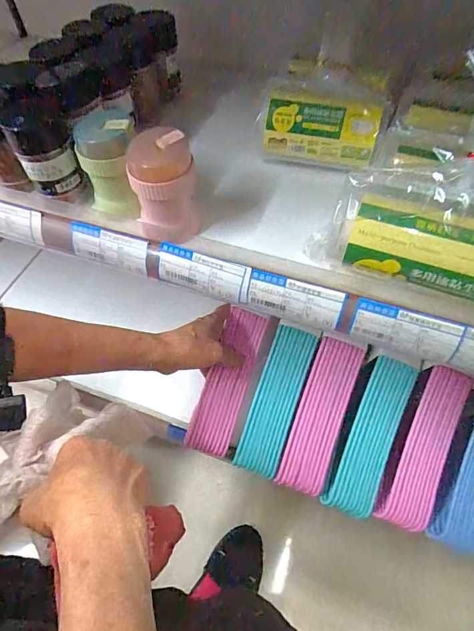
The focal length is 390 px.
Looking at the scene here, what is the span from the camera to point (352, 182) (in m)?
0.29

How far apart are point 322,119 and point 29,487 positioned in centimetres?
39.9

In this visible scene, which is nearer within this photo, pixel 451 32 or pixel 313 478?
pixel 451 32

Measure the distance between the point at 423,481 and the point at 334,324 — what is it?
0.878 ft

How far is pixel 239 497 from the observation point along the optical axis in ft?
2.27

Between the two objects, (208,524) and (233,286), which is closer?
(233,286)

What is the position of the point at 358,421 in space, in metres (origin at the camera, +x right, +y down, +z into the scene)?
(0.152, 0.132, 0.486)

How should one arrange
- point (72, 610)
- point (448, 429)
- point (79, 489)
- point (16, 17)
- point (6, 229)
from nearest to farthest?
point (72, 610) → point (79, 489) → point (6, 229) → point (448, 429) → point (16, 17)

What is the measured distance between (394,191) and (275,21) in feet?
0.54

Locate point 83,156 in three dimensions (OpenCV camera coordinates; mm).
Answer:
(-127, -132, 325)

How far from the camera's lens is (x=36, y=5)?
0.54m

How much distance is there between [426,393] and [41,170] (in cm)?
47.5

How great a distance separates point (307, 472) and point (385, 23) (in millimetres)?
469

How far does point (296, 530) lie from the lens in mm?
672

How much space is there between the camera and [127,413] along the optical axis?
412 mm

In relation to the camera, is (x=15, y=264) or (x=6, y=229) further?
(x=15, y=264)

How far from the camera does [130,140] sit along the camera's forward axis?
1.031ft

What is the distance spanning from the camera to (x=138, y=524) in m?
0.24

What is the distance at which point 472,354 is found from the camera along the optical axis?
30.2cm

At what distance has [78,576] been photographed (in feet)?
0.69

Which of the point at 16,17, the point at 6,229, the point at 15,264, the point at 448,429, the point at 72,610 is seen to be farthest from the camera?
the point at 15,264

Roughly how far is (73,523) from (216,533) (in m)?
0.50

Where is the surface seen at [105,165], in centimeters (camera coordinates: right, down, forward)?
(-11.1, -12.7, 32.9)
